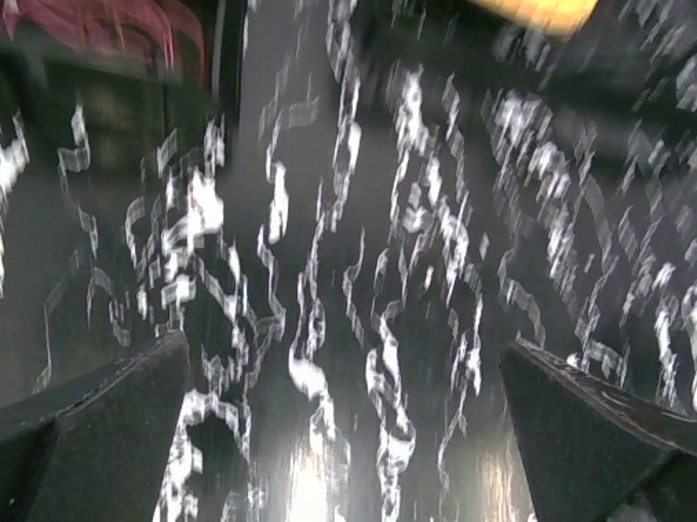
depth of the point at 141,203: 14.6 in
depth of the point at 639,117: 19.3 in
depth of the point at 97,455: 3.6 in
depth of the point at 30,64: 12.5 in
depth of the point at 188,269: 14.3 in
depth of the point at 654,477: 3.0 in
